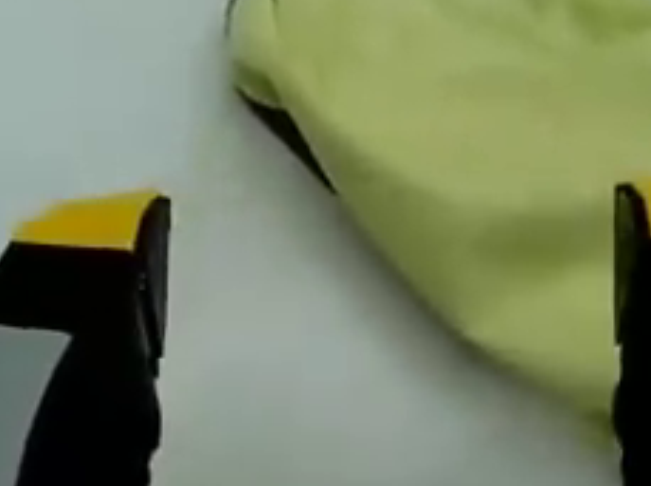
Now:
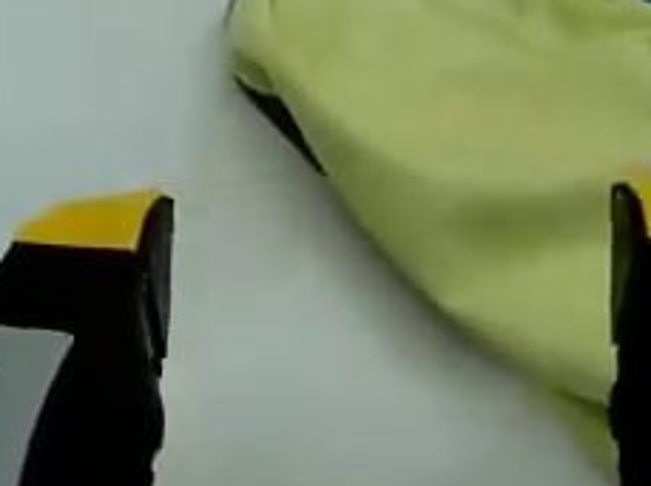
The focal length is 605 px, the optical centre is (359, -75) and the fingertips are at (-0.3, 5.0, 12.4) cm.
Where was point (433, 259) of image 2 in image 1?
[444, 268]
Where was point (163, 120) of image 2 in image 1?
[161, 126]
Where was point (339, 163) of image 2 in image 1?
[349, 180]
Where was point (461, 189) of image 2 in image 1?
[476, 198]
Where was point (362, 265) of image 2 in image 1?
[369, 278]
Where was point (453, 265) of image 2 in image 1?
[464, 273]
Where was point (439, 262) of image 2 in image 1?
[449, 270]
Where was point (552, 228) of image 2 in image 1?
[568, 234]
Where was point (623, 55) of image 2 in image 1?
[647, 54]
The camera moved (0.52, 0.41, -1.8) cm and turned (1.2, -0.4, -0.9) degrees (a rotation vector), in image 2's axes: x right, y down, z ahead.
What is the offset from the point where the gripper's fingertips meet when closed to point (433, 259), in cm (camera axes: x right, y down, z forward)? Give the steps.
In image 1: (444, 268)
Lens distortion: too large to triangulate
Estimated depth ~ 17.0 cm
Right of the camera ~ 2.4 cm
Down from the camera ~ 10.6 cm
From the fingertips = (right, down, depth) - fingertips = (2.4, 10.6, 17.0) - (-0.3, 5.0, 12.4) = (2.7, 5.6, 4.6) cm
Between the fingers? no
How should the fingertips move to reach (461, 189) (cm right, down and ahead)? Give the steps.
In image 1: (476, 198)
Lens distortion: too large to triangulate
Estimated depth ~ 18.1 cm
Right of the camera ~ 3.3 cm
Down from the camera ~ 8.5 cm
From the fingertips = (right, down, depth) - fingertips = (3.3, 8.5, 18.1) - (-0.3, 5.0, 12.4) = (3.6, 3.5, 5.7) cm
Between the fingers? no
